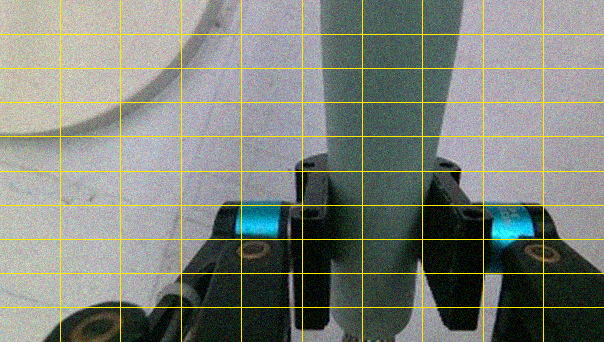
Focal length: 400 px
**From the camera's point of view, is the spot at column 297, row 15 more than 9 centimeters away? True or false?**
True

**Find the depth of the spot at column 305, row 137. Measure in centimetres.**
About 21 centimeters

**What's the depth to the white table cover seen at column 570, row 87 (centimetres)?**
About 20 centimeters

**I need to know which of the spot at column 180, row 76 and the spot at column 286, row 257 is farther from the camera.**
The spot at column 180, row 76

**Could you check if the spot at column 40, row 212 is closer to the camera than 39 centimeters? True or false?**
True

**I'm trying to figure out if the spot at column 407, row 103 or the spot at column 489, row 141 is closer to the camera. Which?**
The spot at column 407, row 103

